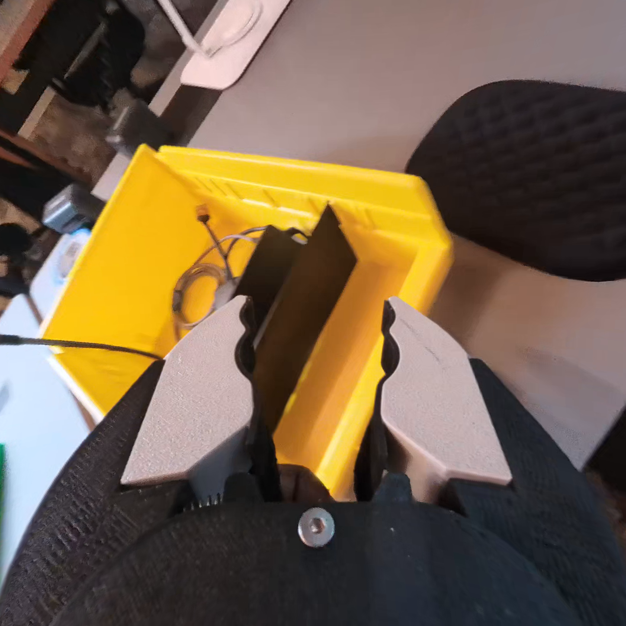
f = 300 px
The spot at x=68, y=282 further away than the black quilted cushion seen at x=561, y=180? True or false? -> True
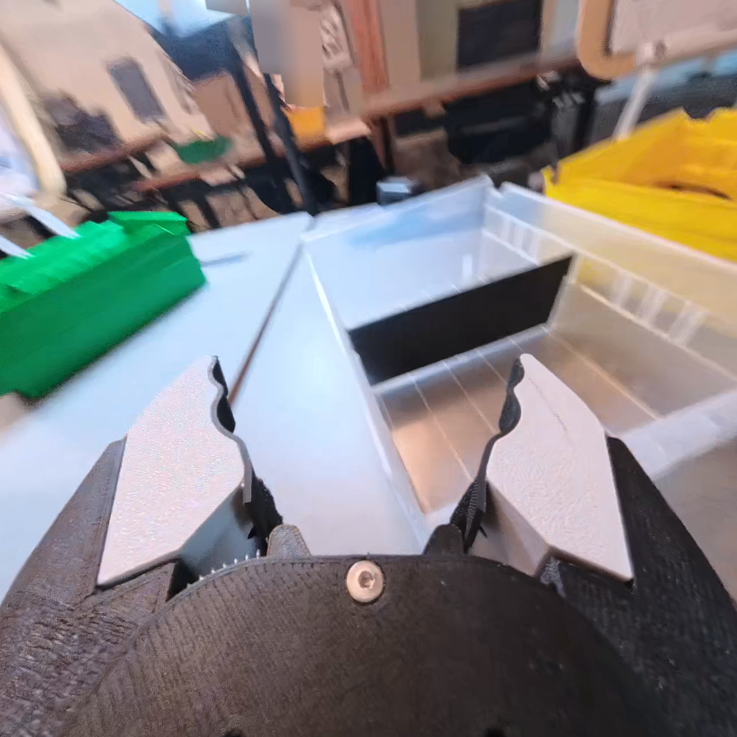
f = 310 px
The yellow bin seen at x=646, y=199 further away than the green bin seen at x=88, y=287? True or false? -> False
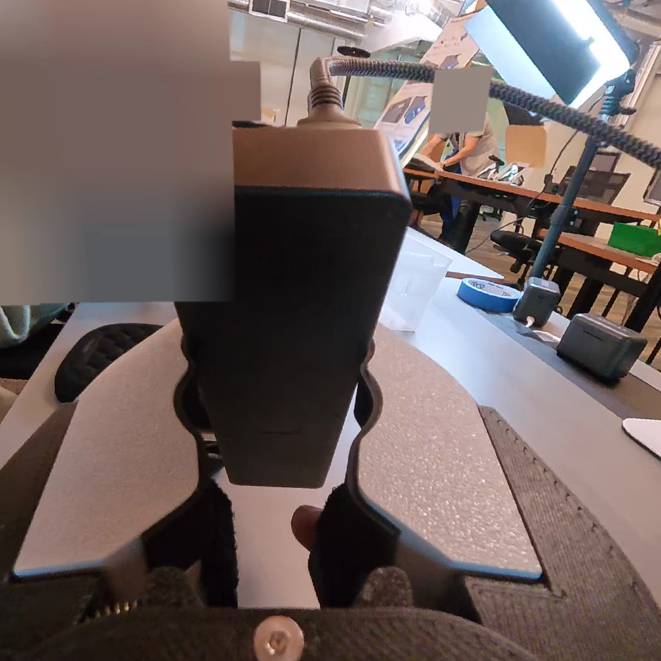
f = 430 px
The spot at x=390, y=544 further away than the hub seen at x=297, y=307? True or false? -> False
